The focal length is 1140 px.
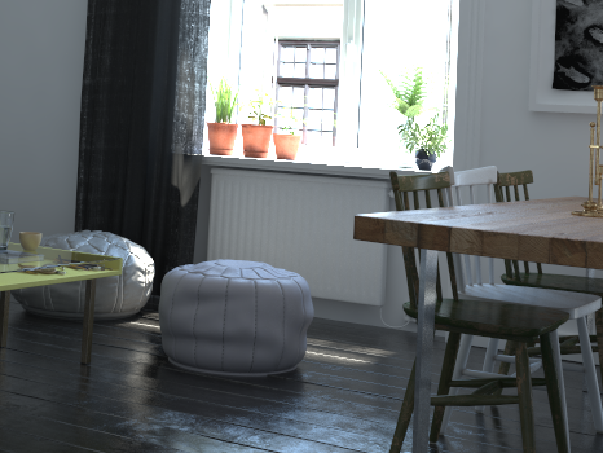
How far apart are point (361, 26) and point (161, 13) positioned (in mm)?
1084

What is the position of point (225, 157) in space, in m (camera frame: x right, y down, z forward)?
(-0.39, -0.36, 5.92)

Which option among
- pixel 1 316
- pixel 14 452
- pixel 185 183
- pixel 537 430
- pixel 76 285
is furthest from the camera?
pixel 185 183

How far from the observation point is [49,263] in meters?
9.04

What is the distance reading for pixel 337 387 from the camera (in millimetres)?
4335

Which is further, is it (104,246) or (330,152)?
(330,152)

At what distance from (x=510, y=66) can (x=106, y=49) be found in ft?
7.21

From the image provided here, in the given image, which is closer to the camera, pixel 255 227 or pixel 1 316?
pixel 1 316

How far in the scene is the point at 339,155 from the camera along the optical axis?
619 centimetres

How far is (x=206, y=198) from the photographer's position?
617 cm

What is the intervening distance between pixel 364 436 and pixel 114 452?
0.80 m

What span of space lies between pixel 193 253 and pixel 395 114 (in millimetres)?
1280

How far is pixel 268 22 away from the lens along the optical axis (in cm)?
636

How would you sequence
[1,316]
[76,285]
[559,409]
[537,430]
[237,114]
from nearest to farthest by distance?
[559,409], [537,430], [1,316], [76,285], [237,114]

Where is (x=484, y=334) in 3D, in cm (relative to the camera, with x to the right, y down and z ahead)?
(50, 29, 325)

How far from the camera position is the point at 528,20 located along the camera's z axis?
17.0 feet

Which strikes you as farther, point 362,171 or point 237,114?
point 237,114

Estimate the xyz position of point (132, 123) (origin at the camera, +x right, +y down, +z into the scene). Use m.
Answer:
(-0.90, -0.54, 6.04)

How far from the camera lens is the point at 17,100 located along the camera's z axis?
661 cm

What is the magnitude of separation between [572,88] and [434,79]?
0.97m

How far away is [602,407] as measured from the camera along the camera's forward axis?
14.2ft

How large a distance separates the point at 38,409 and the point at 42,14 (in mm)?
3382

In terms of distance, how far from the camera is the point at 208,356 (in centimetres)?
439
